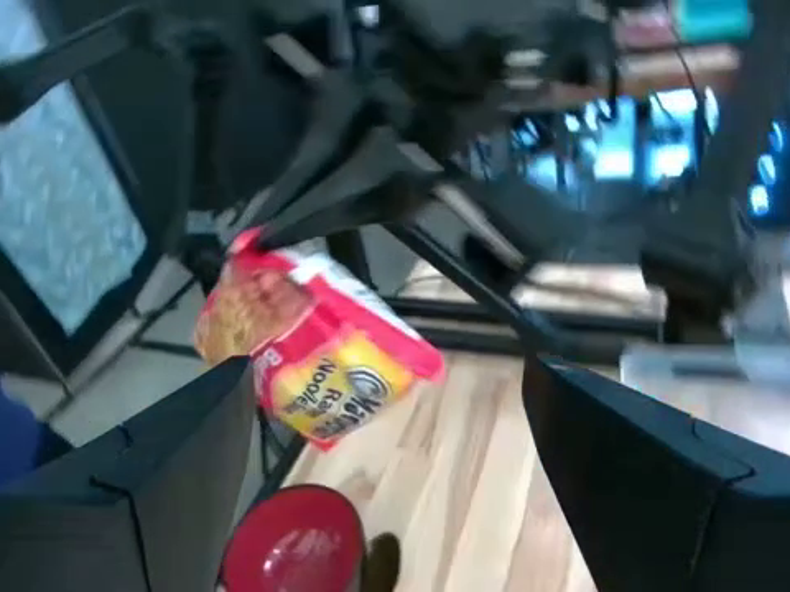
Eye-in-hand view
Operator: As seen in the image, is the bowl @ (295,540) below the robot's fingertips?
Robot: Yes.
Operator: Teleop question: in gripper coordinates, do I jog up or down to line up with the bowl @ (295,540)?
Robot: Down.
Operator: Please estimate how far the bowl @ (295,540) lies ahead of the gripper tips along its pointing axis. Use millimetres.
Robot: Around 251 mm.
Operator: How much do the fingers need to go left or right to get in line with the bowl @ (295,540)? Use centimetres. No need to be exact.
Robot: Left 6 cm.
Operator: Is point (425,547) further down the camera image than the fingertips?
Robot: Yes.
